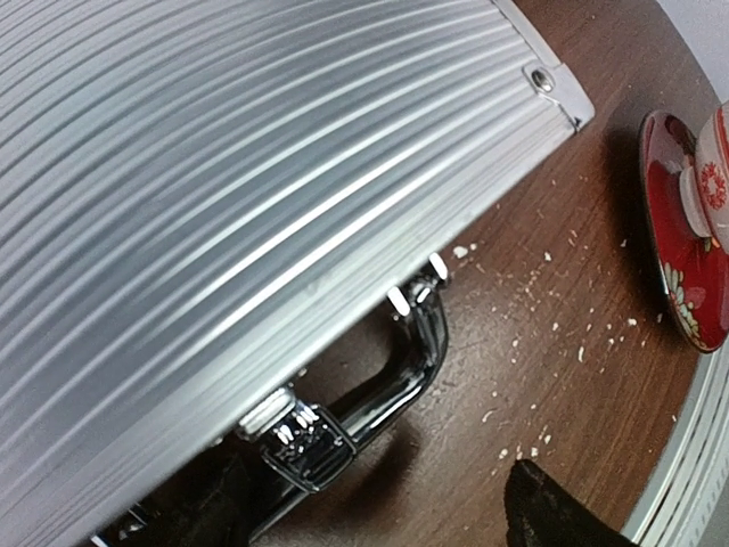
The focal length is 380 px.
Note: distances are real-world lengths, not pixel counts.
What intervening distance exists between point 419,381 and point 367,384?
0.053 ft

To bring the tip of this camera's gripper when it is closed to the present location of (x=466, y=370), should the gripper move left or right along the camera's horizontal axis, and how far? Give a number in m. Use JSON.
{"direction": "right", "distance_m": 0.031}

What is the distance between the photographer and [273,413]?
79mm

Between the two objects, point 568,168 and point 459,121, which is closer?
point 459,121

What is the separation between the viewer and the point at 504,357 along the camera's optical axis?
136 millimetres

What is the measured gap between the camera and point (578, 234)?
15.8 centimetres

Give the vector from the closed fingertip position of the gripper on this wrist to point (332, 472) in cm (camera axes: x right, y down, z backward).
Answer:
(-1.3, -0.2, -0.2)

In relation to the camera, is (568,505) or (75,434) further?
(568,505)

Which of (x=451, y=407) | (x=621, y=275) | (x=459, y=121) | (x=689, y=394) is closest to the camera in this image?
(x=459, y=121)

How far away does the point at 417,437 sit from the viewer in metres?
0.12

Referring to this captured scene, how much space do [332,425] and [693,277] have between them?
242mm

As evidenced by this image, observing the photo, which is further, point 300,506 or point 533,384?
point 533,384

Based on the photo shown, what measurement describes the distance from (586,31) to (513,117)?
0.22 m

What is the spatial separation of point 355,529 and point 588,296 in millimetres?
137

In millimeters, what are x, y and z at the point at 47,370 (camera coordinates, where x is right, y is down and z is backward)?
(-43, 11, -37)

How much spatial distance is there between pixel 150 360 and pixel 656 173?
0.25 meters

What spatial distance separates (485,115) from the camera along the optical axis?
6.5cm

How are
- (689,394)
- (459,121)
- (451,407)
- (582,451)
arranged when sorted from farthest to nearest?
(689,394), (582,451), (451,407), (459,121)

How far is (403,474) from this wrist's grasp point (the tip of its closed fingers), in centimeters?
2.8

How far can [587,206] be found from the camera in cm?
16.3

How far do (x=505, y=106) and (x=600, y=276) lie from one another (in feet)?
0.42

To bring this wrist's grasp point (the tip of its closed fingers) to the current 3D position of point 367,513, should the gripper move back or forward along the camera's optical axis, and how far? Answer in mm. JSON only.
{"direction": "forward", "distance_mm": 19}

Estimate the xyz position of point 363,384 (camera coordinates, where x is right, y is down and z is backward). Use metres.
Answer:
(-0.003, 0.030, -0.115)

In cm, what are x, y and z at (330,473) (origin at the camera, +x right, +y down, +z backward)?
(-1.2, 5.1, -9.5)

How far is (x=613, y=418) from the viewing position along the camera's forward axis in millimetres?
157

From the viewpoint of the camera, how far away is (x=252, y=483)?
0.10 meters

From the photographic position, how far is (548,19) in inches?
7.04
